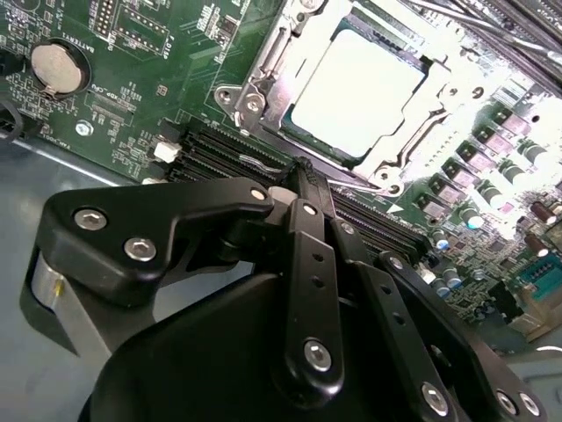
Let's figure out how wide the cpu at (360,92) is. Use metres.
Roughly 0.043 metres
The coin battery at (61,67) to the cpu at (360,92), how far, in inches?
Roughly 5.0 inches
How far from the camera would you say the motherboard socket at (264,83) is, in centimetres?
Roughly 14.9 centimetres
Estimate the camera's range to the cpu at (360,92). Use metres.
Roughly 0.145 metres
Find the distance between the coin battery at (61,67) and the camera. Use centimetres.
Roughly 14.4 centimetres
